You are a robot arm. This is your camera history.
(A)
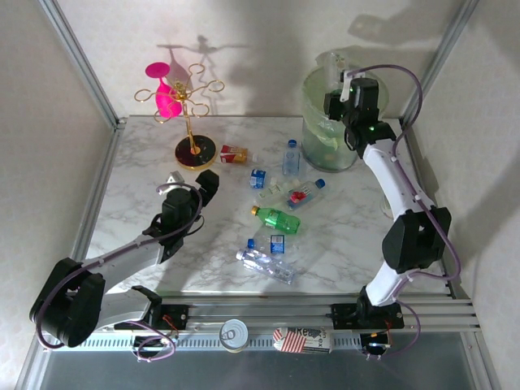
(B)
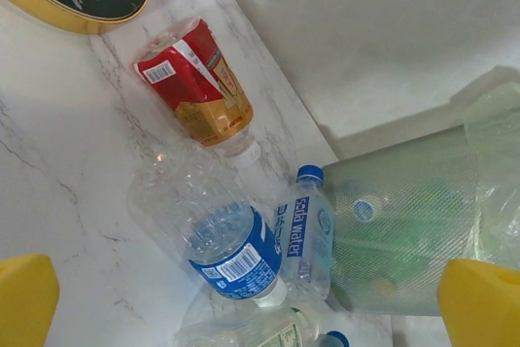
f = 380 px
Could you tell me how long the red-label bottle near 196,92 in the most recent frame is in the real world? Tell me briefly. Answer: 9.2 centimeters or so.
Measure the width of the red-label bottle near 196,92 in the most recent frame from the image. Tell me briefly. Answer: About 5.8 centimeters, judging by the image.
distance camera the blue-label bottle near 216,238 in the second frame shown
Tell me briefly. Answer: Looks like 28.2 centimeters.
